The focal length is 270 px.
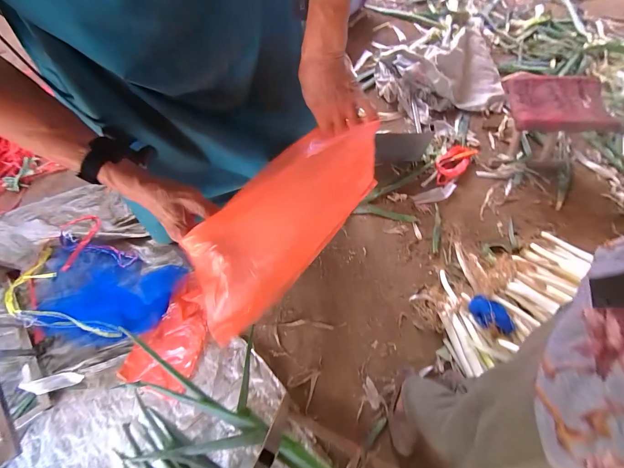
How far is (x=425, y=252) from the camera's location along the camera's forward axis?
1.013 metres

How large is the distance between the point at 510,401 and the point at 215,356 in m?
0.797

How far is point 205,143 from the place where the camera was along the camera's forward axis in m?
0.521

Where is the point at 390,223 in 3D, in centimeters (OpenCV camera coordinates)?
(31.1, -4.2, 105.6)

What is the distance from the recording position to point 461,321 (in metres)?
0.874

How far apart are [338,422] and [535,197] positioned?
3.649ft

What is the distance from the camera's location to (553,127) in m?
0.954

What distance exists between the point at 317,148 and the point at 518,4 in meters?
2.182

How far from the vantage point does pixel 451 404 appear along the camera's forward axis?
472 millimetres

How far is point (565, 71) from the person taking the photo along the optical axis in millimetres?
1348

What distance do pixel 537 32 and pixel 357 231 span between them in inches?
62.85

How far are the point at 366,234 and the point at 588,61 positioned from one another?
1461 millimetres

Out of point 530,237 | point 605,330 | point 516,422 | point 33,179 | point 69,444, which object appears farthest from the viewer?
point 33,179

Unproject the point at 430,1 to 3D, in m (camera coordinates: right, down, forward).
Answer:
(0.712, -1.395, 1.601)

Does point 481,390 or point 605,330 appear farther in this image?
point 481,390

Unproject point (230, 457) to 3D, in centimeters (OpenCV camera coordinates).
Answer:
(-23.9, 65.3, 77.9)

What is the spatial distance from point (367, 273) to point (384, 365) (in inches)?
12.09

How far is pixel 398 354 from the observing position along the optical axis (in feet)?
2.882

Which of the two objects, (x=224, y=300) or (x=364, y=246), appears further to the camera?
(x=364, y=246)

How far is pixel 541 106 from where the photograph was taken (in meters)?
1.001

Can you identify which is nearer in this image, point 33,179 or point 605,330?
point 605,330

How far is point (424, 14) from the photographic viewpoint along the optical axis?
1551 mm

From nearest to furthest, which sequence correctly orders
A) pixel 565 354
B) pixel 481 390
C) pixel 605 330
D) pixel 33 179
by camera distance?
pixel 605 330
pixel 565 354
pixel 481 390
pixel 33 179
